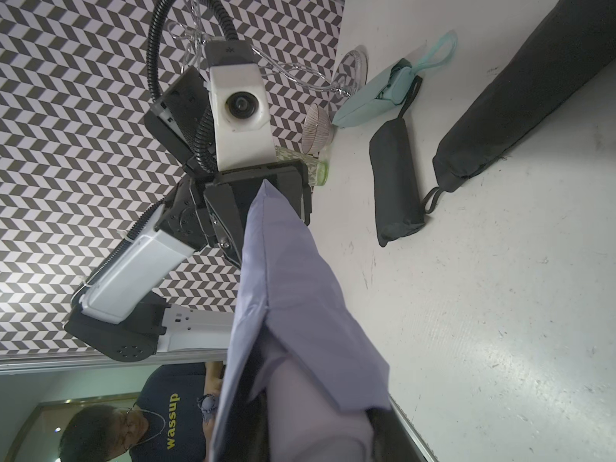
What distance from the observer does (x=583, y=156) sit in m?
0.209

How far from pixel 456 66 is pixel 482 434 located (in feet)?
1.282

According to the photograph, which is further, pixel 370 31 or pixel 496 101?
pixel 370 31

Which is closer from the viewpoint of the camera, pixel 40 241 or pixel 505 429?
pixel 505 429

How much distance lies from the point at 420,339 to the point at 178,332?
0.361 m

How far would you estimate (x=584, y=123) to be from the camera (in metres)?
0.211

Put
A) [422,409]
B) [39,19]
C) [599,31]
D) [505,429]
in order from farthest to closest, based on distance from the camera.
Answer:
[39,19]
[422,409]
[505,429]
[599,31]

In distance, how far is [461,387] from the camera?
27.3 centimetres

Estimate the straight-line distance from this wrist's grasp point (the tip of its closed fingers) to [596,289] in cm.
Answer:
23.3

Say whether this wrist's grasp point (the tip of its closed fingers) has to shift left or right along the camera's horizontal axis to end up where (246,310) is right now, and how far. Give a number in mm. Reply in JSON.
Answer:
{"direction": "left", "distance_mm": 19}

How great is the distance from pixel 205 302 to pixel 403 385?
64.6 centimetres

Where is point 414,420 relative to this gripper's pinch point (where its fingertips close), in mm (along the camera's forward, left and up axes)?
(226, -134, -167)

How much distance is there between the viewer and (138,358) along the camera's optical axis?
0.387m

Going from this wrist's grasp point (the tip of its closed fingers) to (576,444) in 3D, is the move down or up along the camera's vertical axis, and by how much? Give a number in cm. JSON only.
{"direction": "down", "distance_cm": 9.2}

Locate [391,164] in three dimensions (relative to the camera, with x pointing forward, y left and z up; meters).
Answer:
(0.396, -0.125, 0.092)

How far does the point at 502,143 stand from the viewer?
25.8 cm

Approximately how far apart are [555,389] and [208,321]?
1.428 feet

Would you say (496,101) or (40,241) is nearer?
(496,101)

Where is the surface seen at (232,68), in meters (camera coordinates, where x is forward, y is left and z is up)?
(0.173, 0.051, 0.101)

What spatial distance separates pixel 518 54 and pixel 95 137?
76.2cm

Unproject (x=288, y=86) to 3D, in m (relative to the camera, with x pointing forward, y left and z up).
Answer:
(0.712, 0.055, 0.365)

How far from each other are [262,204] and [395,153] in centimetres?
31.6

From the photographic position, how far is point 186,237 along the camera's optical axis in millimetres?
312

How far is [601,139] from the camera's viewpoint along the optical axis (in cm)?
20.1

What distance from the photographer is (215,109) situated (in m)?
0.176

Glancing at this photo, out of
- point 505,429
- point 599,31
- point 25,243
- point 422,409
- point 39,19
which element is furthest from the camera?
point 25,243

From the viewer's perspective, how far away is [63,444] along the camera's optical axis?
0.699 meters
